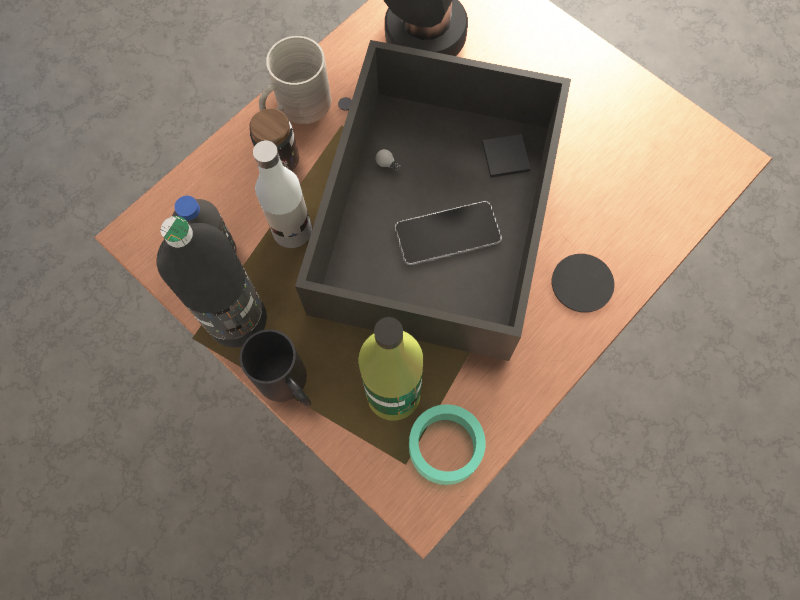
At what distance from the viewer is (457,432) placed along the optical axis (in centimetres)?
104.2

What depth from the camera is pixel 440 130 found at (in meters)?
1.198

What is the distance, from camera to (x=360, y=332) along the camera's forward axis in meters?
1.091

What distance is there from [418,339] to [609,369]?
2.645ft

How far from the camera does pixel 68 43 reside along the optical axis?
2.053 meters

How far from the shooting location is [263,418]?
1.707 metres

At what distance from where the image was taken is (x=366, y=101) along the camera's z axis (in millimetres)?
1133

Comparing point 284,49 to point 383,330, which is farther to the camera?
point 284,49

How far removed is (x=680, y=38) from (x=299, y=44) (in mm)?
1312

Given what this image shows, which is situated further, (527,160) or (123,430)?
(123,430)

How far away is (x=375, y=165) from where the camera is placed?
1.178 meters

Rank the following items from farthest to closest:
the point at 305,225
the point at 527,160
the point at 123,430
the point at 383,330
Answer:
the point at 123,430 → the point at 527,160 → the point at 305,225 → the point at 383,330

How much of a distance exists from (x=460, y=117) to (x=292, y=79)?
0.920 ft

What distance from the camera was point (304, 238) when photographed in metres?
1.125

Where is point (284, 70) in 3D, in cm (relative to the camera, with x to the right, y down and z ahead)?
(-18.3, -36.4, 119.4)

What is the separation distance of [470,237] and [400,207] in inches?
4.65

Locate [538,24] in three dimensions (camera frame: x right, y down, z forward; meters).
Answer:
(0.233, -0.463, 1.268)

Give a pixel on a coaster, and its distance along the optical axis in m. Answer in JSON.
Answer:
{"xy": [583, 283], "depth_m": 1.109}
